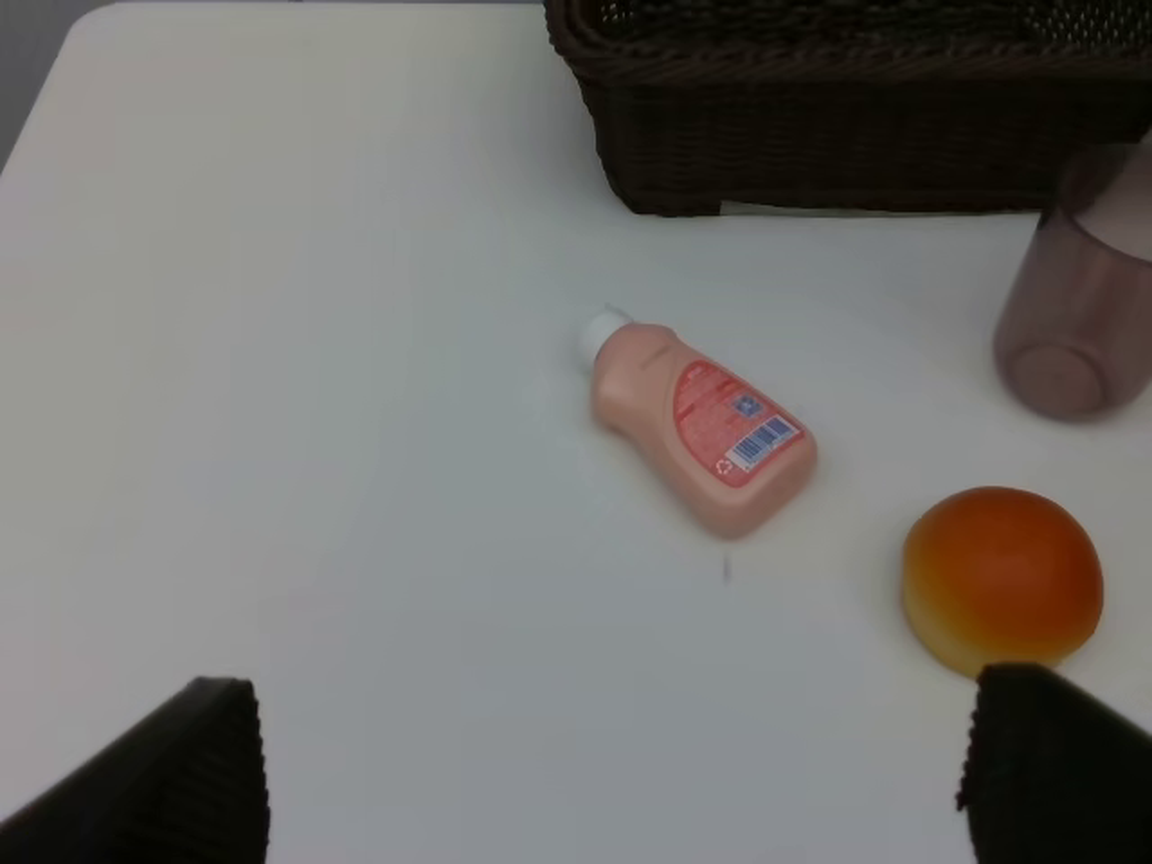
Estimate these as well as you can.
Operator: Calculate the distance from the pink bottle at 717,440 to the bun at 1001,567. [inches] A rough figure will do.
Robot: It comes to 4 inches.
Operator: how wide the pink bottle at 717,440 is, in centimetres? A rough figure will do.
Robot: 5 centimetres
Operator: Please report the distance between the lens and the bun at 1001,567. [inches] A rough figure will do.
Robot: Roughly 14 inches from the viewpoint.
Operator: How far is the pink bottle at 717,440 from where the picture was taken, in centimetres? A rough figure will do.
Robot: The depth is 41 centimetres.
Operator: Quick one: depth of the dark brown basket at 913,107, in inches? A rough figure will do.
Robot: Its depth is about 18 inches.
